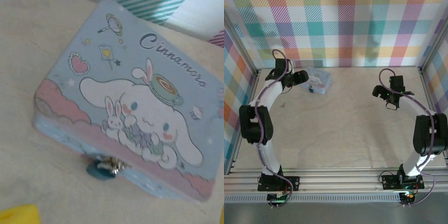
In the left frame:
9 cm — is the clasp seen at column 114, row 165 closer than that to the camera?
no
Given 20 cm, is the spot at column 145, row 19 nearer the camera than that?
no
From this vantage point, how far off is the spot at column 114, row 196? Roughly is fine.
About 25 cm.
From the camera's viewpoint, is the spot at column 187, row 212 closer in than the spot at column 204, row 158?
no
